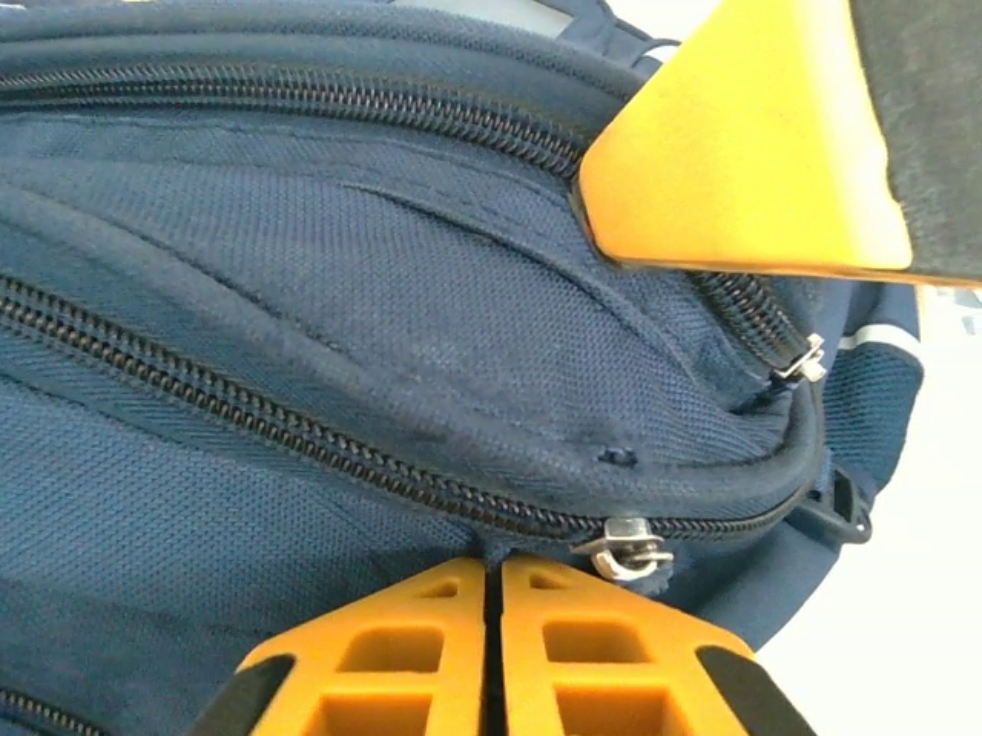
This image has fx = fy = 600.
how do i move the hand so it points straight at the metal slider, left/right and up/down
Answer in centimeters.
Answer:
right: 1.8 cm / up: 1.4 cm
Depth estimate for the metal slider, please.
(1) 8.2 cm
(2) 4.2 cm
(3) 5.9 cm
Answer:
1
